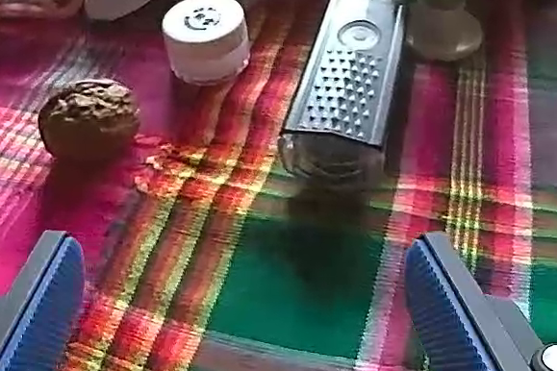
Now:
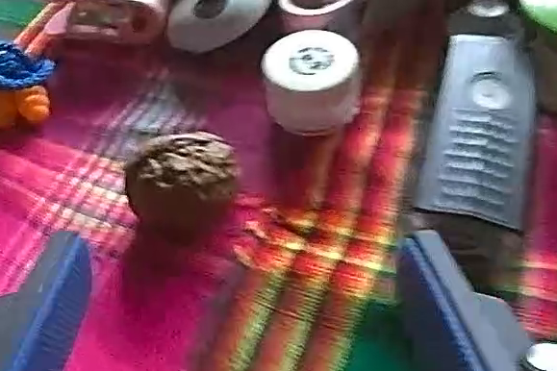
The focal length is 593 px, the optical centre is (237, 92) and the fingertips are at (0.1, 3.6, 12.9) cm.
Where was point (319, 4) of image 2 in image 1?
out of view
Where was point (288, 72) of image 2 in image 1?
[182, 28]
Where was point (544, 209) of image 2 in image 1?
[420, 140]
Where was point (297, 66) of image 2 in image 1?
[191, 23]
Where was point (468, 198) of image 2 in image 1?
[331, 119]
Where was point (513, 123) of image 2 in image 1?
[377, 60]
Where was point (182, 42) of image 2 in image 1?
[97, 13]
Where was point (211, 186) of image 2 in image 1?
[109, 120]
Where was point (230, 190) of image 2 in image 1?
[128, 127]
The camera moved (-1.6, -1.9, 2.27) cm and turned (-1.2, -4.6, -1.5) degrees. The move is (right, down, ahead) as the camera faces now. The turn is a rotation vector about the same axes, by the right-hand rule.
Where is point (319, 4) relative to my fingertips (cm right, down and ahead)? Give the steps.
Same point in image 1: out of view, so can't triangulate
Estimated depth: about 19.4 cm
Right of the camera = (x - centre x) * depth / focal length = (319 - 237) * 19.4 / 593 = 2.7 cm
Down from the camera = (y - centre y) * depth / focal length = (4 - 92) * 19.4 / 593 = -2.9 cm
Offset = (right, down, depth) - fingertips = (2.7, -2.9, 19.4) - (0.1, 3.6, 12.9) = (2.6, -6.5, 6.5) cm
Between the fingers? no
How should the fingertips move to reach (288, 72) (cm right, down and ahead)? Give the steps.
Same point in image 1: (182, 28)
Lens distortion: small
Corrected for the turn = (182, 28) rotated by (1.2, 4.6, 1.5) degrees = (232, 15)
Disparity in y = 15 - 72 = -57 px
Pixels from centre = 15 - 92 = -77 px
Depth = (focal length * move down - pixels from centre * move ahead) / disparity = (593 * (-1.9) - (-77) * 2.27) / (-57) = (-1126.7 - (-174.79)) / (-57) = -951.91 / (-57) = 16.7 cm
Right of the camera = (x - centre x) * depth / focal length = (288 - 237) * 16.7 / 593 = 1.4 cm
Down from the camera = (y - centre y) * depth / focal length = (72 - 92) * 16.7 / 593 = -0.6 cm
Offset = (right, down, depth) - fingertips = (1.4, -0.6, 16.7) - (0.1, 3.6, 12.9) = (1.3, -4.2, 3.8) cm
Between the fingers? no
